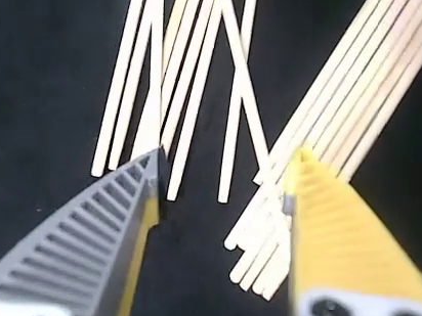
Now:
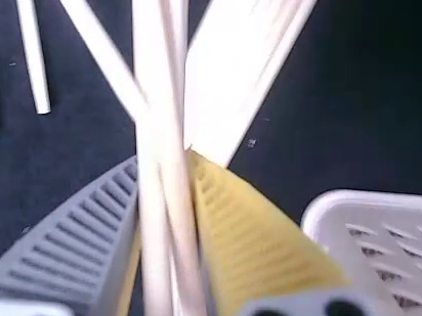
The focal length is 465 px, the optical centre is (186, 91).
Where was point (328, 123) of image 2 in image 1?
[408, 215]
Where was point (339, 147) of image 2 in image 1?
[418, 242]
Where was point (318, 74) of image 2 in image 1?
[400, 165]
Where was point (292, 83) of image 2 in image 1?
[376, 170]
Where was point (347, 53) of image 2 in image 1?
out of view
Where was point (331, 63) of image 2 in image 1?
[413, 158]
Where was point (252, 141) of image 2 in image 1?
hidden
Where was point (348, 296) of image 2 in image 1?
on the gripper
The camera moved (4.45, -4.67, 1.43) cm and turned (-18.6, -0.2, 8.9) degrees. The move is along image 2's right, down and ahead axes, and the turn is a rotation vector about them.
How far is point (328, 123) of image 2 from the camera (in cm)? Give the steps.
Match in image 1: (408, 215)
Lens distortion: small
Corrected for the turn = (408, 215) rotated by (18.6, 0.2, -8.9) degrees = (410, 27)
Disparity in y = 27 - 123 = -96 px
Pixels from centre = 27 - 91 = -64 px
Depth = (focal length · move down - pixels from centre · move ahead) / disparity = (465 · (-4.67) - (-64) · 1.43) / (-96) = (-2171.55 - (-91.52)) / (-96) = -2080.03 / (-96) = 21.7 cm
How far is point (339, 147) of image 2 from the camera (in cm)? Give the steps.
Match in image 1: (418, 242)
Lens distortion: small
Corrected for the turn = (418, 242) rotated by (18.6, 0.2, -8.9) degrees = (420, 51)
Disparity in y = 51 - 147 = -96 px
Pixels from centre = 51 - 91 = -40 px
Depth = (focal length · move down - pixels from centre · move ahead) / disparity = (465 · (-4.67) - (-40) · 1.43) / (-96) = (-2171.55 - (-57.2)) / (-96) = -2114.35 / (-96) = 22.0 cm
